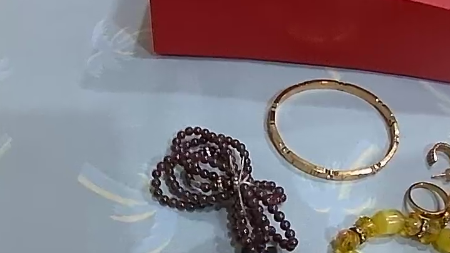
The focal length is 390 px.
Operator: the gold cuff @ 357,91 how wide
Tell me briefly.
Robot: roughly 0.063 m
